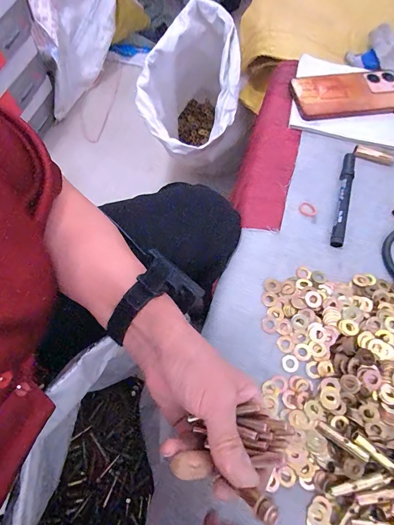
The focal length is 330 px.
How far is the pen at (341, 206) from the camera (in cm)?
40.5
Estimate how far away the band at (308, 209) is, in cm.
41.0
